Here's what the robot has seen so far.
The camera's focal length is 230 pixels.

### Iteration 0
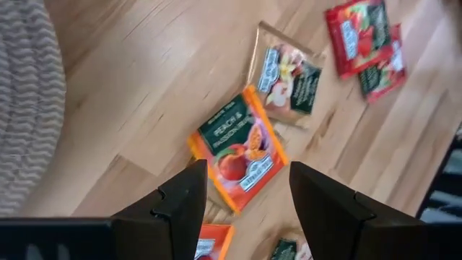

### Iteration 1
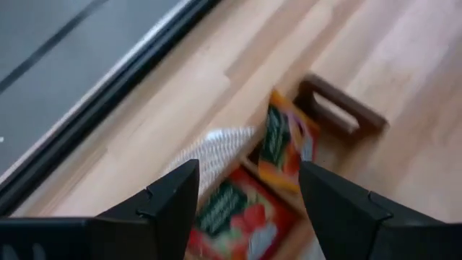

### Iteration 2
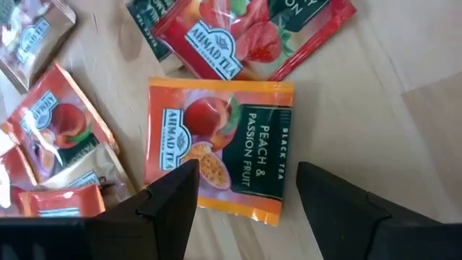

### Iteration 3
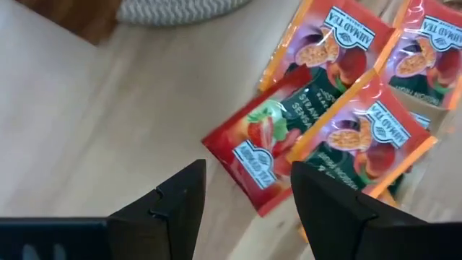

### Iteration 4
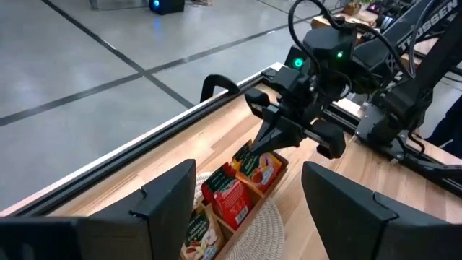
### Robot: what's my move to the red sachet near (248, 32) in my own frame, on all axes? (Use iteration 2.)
left 3 mm, up 62 mm, forward 22 mm

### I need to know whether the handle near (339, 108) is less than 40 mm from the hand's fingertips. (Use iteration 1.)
no

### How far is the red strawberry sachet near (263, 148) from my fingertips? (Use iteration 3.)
36 mm

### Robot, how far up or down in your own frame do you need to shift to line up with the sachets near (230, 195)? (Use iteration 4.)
down 146 mm

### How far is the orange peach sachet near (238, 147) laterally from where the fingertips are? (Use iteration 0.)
left 6 mm

